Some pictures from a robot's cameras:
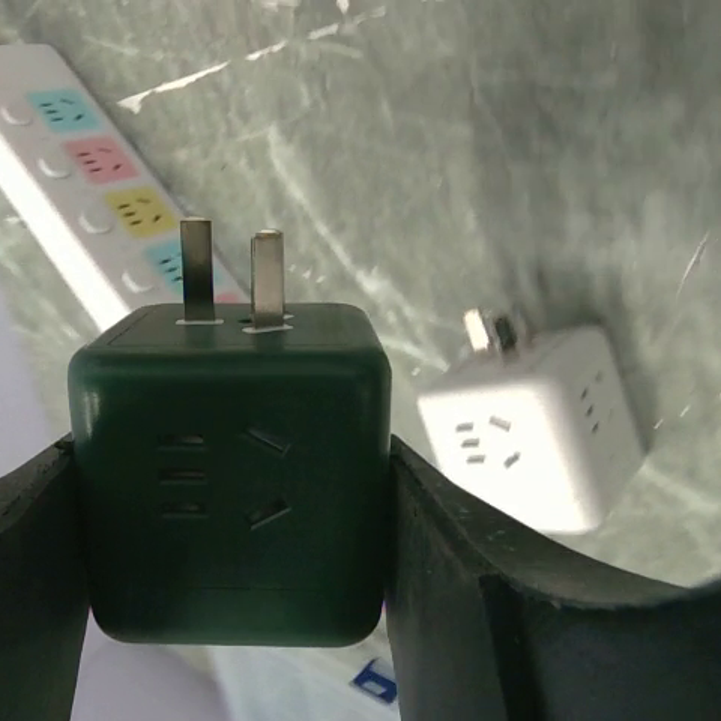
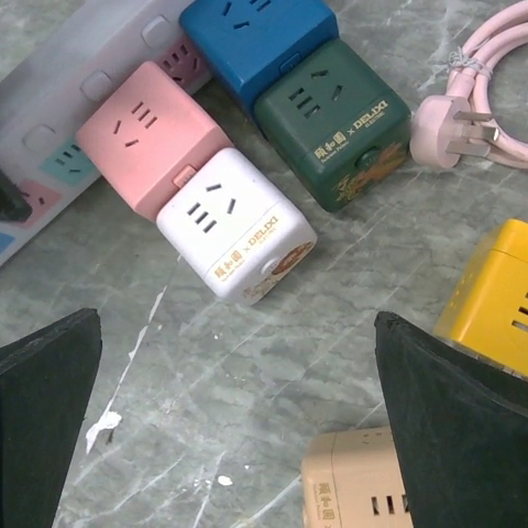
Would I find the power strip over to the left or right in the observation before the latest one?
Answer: Left.
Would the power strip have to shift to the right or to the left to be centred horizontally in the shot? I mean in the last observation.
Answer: Right.
